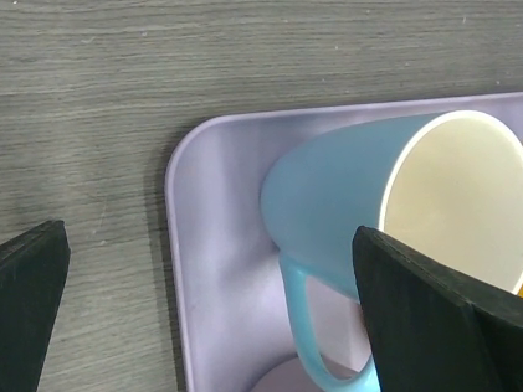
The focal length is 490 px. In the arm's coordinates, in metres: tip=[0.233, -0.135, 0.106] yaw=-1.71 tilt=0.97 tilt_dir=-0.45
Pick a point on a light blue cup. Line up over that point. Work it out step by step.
Light blue cup: at (444, 181)
Going straight down, the gripper lands at: (132, 216)
Gap right in the picture ≈ 0.117 m
Gap up in the picture ≈ 0.017 m
Picture right, in the arm's axes = (cos(yaw), sin(yaw)) = (cos(-1.71), sin(-1.71)) = (-0.139, -0.990)
Picture up, in the arm's axes = (-sin(yaw), cos(yaw)) = (0.990, -0.139)
Move = gap right * picture right + gap up * picture up = 0.117 * (-0.139, -0.990) + 0.017 * (0.990, -0.139) = (0.001, -0.118) m
Goal = tip + move = (0.233, -0.135) + (0.001, -0.118) = (0.234, -0.253) m
Length of the move = sqrt(0.001^2 + (-0.118)^2) = 0.118 m
Lined up to begin with (within 0.02 m)? 0.118 >= 0.02, so no
